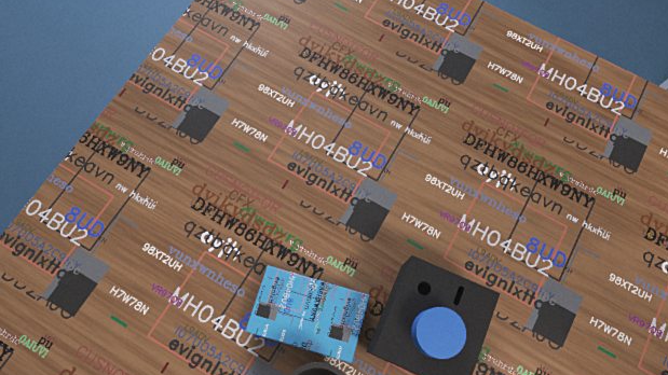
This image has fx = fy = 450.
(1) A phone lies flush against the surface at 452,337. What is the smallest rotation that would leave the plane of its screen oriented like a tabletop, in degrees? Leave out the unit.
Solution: 0
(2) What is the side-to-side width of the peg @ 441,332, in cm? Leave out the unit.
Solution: 4.2
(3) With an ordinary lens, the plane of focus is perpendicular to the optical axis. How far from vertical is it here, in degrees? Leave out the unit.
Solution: 71
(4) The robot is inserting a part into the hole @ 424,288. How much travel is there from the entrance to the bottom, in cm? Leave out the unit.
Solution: 1.5
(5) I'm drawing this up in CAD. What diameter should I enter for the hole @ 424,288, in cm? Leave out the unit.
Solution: 1.3
